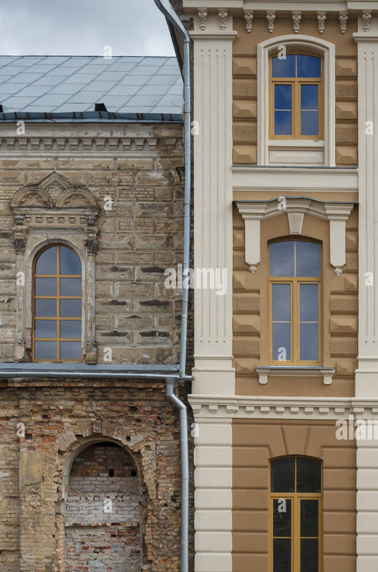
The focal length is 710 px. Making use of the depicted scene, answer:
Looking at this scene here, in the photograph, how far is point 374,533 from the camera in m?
12.0

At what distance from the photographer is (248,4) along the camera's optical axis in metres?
12.8

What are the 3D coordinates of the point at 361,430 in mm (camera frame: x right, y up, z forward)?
(3003, -2508, 12241)

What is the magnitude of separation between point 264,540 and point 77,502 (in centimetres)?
355

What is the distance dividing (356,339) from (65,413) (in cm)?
538

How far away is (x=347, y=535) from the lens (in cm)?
1210

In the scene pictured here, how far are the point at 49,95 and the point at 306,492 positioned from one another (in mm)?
9962

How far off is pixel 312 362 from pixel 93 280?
4.42 metres

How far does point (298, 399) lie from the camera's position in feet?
40.1

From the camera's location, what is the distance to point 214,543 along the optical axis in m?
12.1

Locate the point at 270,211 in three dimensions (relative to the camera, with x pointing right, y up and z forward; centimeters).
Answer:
(144, 132, 1258)

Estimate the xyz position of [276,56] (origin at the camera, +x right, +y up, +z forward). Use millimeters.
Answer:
(1597, 4184, 13012)

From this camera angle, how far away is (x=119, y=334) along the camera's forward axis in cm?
1355

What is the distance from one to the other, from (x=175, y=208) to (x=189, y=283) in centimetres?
171

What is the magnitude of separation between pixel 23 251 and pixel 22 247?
73mm

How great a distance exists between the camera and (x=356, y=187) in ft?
41.4

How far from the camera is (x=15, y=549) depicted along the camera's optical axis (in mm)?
12684

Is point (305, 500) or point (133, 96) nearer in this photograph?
point (305, 500)

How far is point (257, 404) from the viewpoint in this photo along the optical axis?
12278 mm

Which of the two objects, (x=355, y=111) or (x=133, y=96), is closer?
(x=355, y=111)

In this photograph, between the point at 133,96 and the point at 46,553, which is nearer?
the point at 46,553
